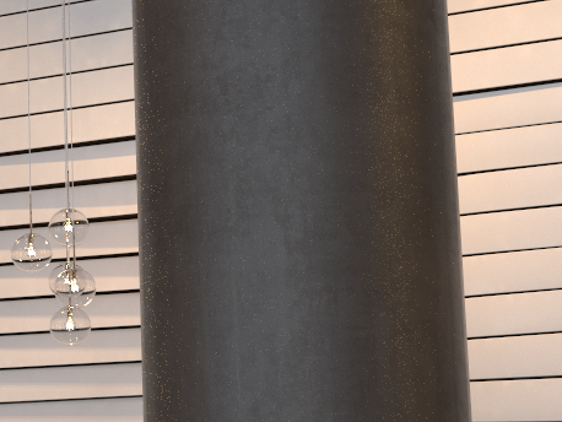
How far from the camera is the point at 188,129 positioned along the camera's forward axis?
1153 millimetres

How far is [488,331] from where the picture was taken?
452cm

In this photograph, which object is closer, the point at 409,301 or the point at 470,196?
the point at 409,301

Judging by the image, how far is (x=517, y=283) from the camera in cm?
450

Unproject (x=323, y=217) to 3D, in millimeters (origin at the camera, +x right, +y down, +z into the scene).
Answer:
(43, 7, 1099)

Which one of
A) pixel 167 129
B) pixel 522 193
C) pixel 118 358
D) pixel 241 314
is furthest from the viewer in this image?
pixel 118 358

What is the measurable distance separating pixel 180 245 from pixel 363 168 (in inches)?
8.2

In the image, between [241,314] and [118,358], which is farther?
[118,358]

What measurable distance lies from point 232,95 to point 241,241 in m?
0.15

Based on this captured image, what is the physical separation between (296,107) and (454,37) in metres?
3.80

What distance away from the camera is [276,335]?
108cm

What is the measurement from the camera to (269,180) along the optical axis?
43.5 inches

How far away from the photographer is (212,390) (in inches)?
43.3

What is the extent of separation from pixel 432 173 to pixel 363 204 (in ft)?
0.35

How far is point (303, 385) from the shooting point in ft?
3.52

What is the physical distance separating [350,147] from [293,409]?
10.7 inches

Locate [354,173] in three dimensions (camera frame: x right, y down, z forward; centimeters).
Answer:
(8, -4, 111)

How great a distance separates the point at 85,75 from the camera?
5522mm

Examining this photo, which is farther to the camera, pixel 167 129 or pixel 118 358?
pixel 118 358

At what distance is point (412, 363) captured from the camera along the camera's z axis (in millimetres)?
1106

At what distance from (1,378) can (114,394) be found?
62 cm

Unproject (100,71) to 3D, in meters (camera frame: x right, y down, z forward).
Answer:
(-0.89, -0.68, 5.49)

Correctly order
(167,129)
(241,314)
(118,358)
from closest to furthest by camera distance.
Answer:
(241,314) < (167,129) < (118,358)
